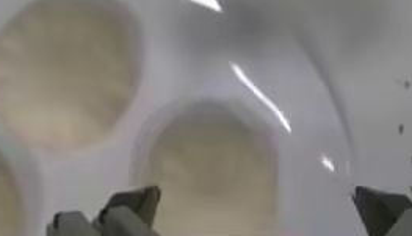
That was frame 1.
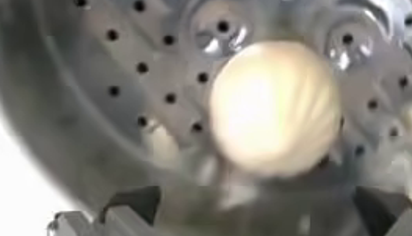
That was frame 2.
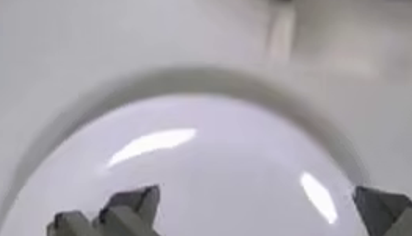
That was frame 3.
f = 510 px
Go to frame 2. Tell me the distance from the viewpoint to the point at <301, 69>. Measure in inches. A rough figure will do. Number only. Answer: 10
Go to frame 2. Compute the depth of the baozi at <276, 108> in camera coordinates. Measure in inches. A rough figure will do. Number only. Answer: 10
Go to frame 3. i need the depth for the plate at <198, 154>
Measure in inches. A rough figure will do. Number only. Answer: 17
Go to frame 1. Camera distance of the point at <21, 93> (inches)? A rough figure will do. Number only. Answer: 12
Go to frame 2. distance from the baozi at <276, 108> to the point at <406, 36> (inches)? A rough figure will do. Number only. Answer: 4
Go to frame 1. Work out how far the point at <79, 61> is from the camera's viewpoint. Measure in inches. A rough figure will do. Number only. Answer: 12
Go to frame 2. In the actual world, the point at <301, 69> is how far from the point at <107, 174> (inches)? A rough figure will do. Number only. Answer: 5
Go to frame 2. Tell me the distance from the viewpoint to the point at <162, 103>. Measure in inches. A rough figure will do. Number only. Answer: 12
